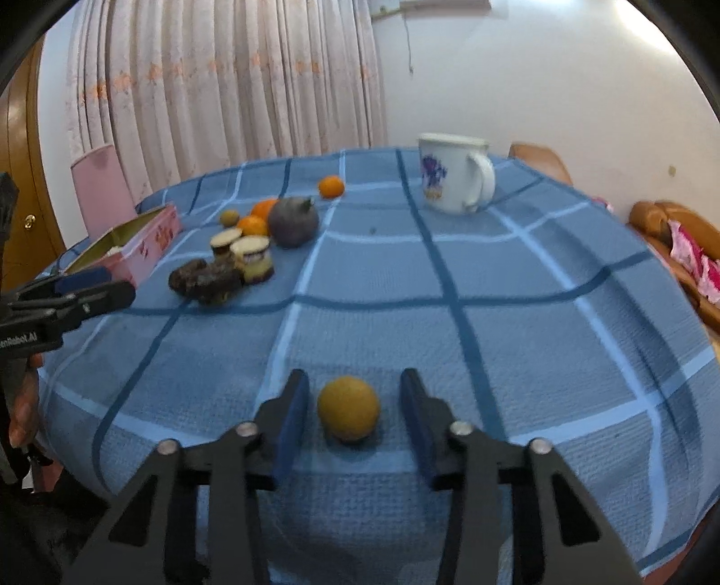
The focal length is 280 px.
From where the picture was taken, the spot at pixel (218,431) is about 11 cm away.
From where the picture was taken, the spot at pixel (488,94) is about 160 cm away.
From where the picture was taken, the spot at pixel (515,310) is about 16 cm away.
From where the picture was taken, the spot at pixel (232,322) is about 18 cm away.
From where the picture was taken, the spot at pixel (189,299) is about 20 cm away.
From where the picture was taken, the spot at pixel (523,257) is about 21 cm away.
